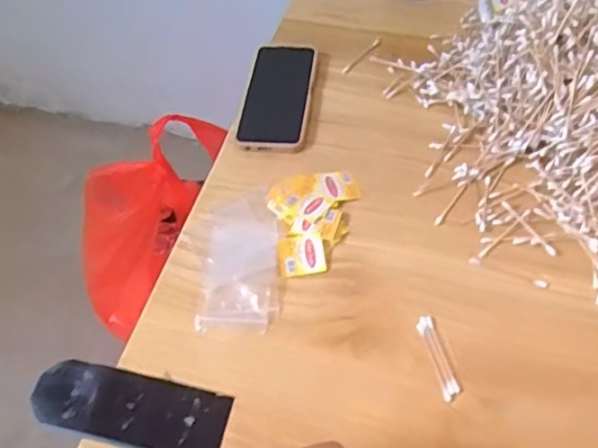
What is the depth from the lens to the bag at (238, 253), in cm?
55.5
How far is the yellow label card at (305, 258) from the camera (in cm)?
55.5
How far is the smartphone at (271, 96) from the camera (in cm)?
67.7
